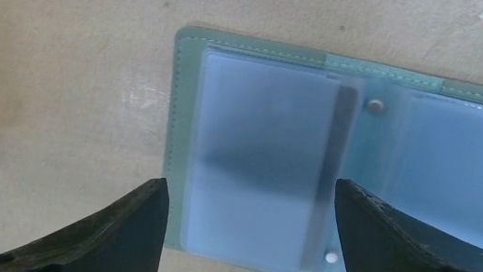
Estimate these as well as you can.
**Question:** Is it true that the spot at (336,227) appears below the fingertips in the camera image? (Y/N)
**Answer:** Y.

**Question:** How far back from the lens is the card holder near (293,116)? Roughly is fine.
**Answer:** About 6 inches.

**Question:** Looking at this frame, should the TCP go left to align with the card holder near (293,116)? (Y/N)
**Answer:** N.

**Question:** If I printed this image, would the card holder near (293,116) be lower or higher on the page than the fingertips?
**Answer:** Higher.

